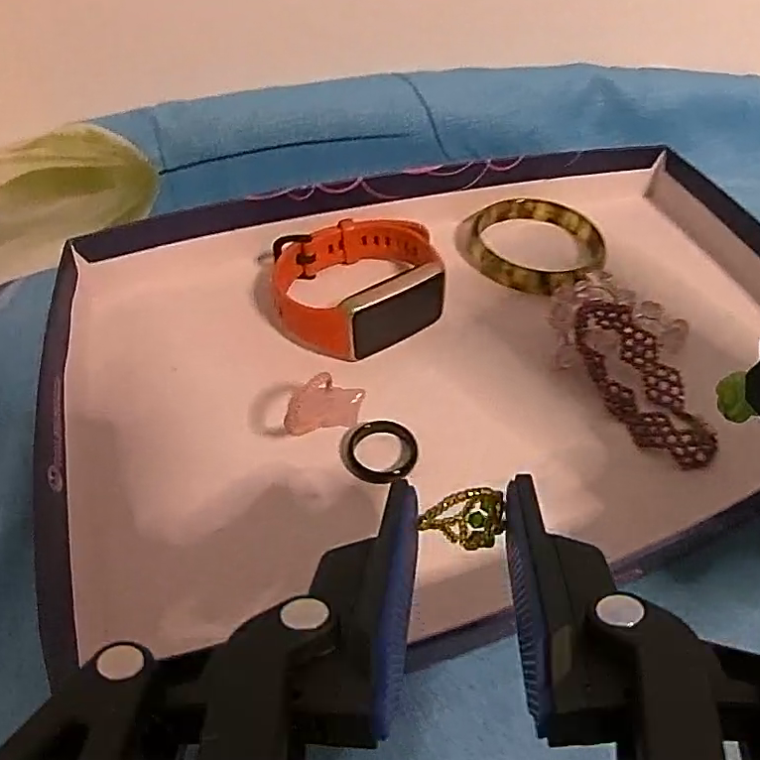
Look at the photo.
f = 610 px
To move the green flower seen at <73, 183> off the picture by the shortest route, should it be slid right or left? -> left
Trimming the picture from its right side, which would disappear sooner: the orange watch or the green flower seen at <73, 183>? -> the orange watch
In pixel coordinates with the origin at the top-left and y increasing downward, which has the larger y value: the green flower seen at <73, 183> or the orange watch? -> the orange watch
